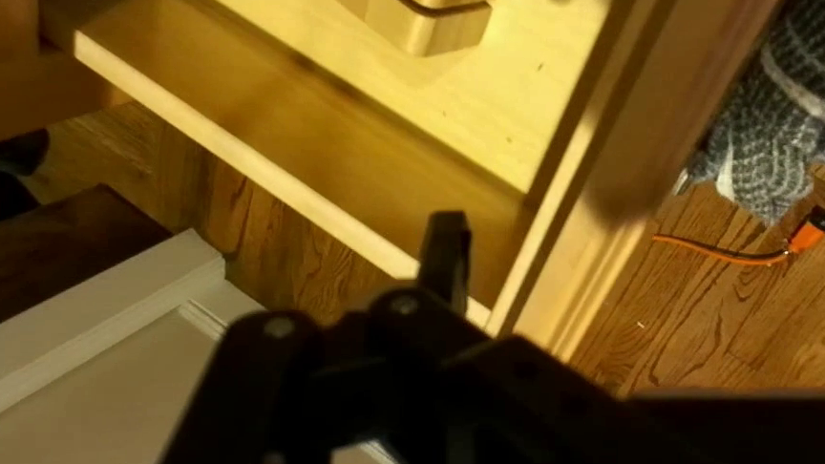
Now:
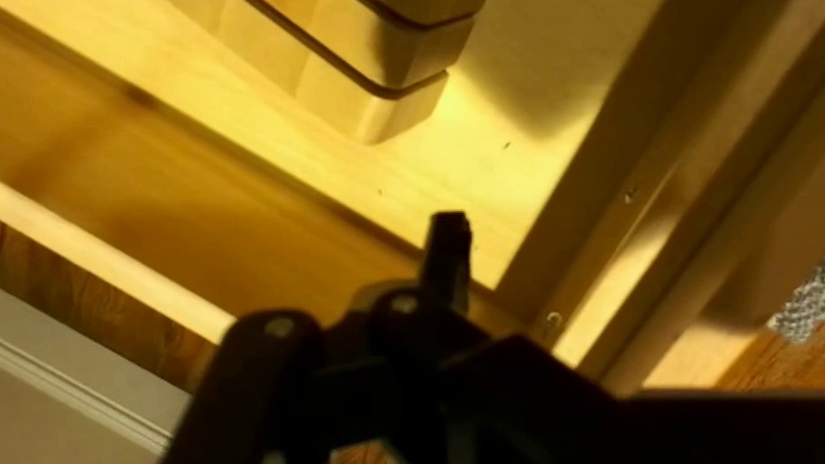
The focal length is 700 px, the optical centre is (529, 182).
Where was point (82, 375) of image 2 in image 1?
hidden
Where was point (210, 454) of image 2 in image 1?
on the gripper
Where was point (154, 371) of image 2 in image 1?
hidden
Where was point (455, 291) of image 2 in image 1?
on the gripper
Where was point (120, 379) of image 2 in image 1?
hidden
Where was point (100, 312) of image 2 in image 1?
[314, 312]
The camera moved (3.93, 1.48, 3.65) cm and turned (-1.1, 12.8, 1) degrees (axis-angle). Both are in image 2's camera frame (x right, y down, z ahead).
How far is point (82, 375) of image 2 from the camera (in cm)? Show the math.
Same point in image 1: hidden, so can't triangulate
Depth ~ 141.1 cm
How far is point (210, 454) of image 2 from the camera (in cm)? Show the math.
Same point in image 1: it moves with the camera, so can't triangulate
Depth ~ 8.2 cm
